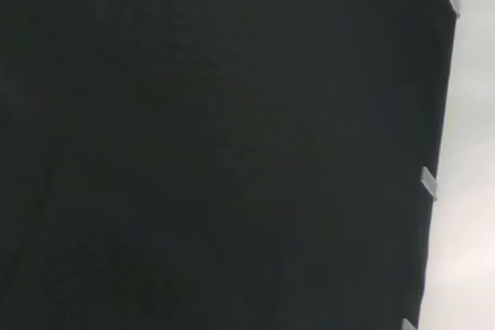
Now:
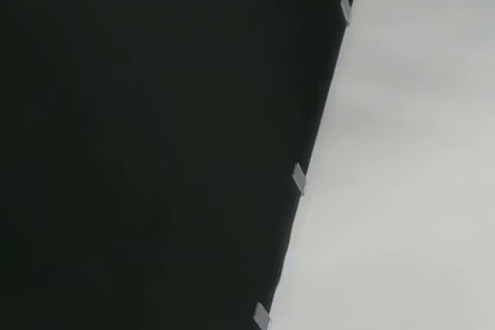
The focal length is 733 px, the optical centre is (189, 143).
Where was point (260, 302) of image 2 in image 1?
[406, 318]
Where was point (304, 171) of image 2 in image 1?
[433, 175]
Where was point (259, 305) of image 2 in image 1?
[405, 321]
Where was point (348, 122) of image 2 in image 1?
[474, 117]
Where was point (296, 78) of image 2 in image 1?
[410, 79]
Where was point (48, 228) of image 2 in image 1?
[170, 256]
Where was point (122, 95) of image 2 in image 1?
[226, 117]
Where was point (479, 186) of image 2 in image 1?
out of view
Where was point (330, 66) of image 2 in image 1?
[445, 63]
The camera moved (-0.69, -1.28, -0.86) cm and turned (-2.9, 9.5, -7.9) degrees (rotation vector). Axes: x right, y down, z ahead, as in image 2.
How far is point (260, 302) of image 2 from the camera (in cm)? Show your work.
Same point in image 1: (406, 318)
Lens distortion: small
Corrected for the turn = (406, 318) rotated by (2.9, -9.5, 7.9) degrees = (255, 293)
Parallax in y = 293 - 302 = -9 px, too small to triangulate
Estimated depth ~ 78.2 cm
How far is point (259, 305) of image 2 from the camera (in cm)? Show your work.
Same point in image 1: (405, 321)
Lens distortion: small
Corrected for the turn = (405, 321) rotated by (2.9, -9.5, 7.9) degrees = (254, 296)
Parallax in y = 296 - 305 = -9 px, too small to triangulate
Estimated depth ~ 77.8 cm
